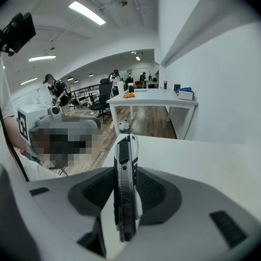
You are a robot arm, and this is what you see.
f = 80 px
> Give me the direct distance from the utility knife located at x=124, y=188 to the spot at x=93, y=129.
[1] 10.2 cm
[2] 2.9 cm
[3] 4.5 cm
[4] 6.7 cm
[1]
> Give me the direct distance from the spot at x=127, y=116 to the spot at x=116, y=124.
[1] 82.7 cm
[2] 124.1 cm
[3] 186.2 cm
[2]
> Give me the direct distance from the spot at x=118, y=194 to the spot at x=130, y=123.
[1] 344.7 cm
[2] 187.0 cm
[2]
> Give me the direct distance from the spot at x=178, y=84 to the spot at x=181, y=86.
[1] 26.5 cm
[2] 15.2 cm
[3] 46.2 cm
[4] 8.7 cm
[4]
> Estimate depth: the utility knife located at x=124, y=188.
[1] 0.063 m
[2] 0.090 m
[2]
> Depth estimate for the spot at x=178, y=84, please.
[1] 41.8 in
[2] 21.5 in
[1]
